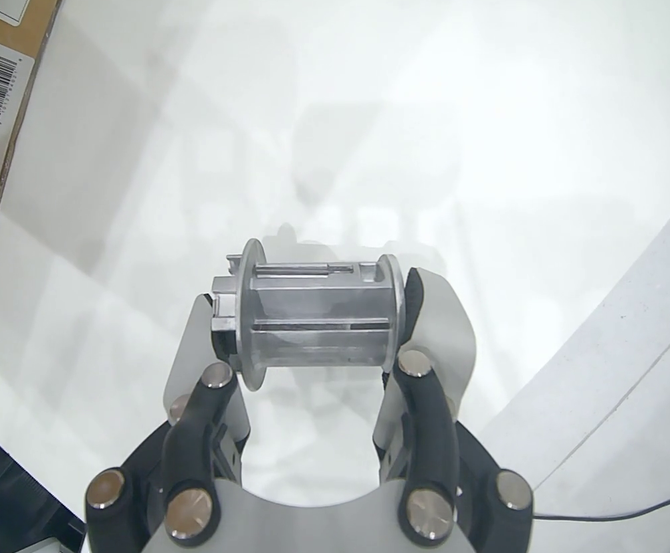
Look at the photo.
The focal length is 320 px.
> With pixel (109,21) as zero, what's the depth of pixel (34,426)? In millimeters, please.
72
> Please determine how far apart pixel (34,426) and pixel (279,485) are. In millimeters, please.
197
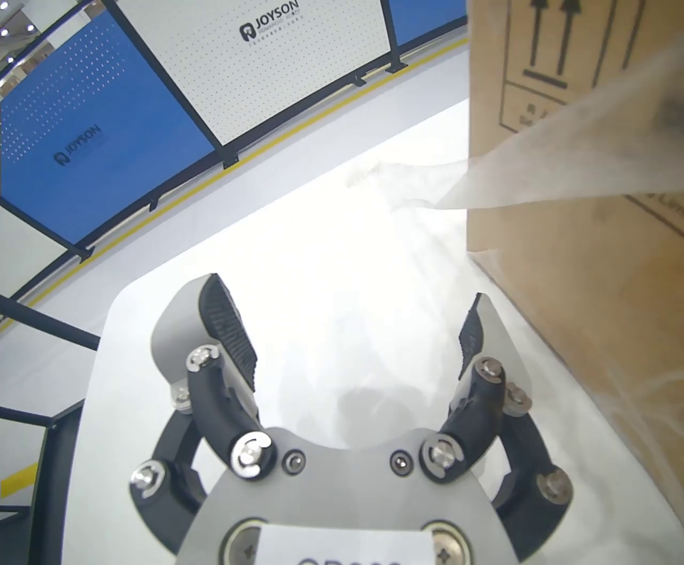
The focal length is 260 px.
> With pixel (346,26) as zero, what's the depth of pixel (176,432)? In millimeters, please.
-1573
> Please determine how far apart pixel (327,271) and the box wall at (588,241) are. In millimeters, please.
176
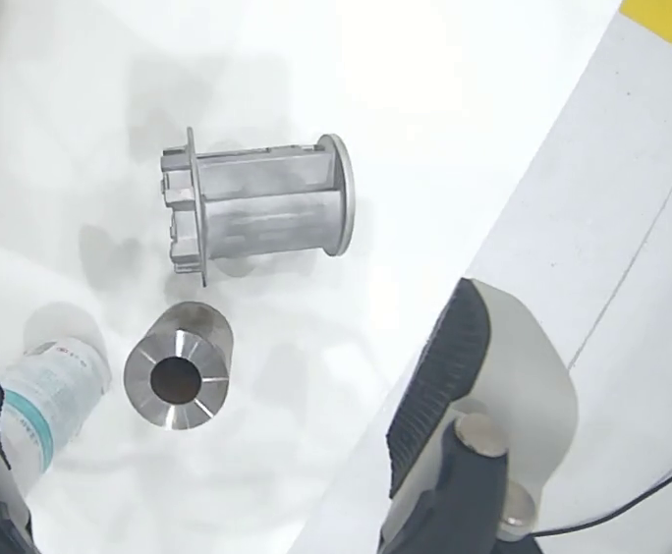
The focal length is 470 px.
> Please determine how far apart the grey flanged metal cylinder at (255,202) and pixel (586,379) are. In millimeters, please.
888
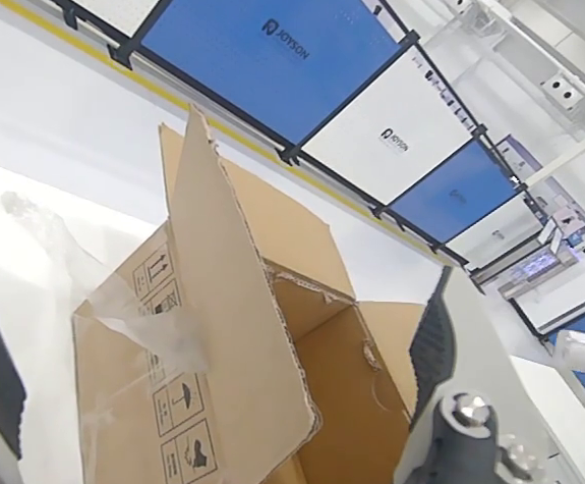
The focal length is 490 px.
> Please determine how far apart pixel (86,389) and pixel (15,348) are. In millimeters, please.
73
